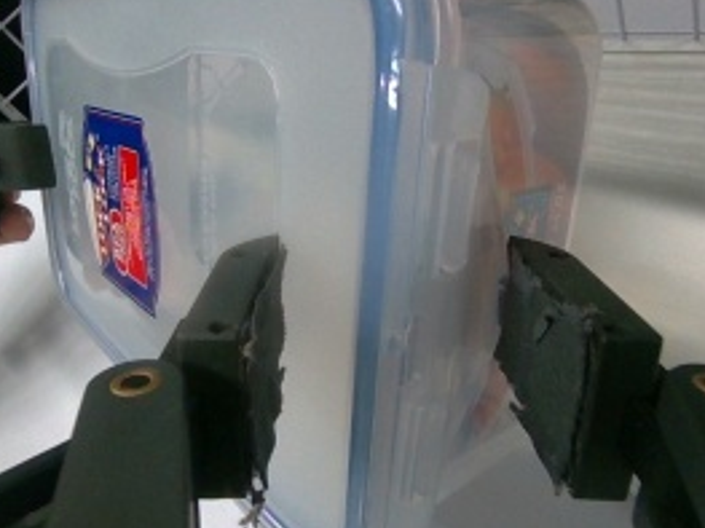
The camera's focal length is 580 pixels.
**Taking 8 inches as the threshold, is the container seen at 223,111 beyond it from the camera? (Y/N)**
N

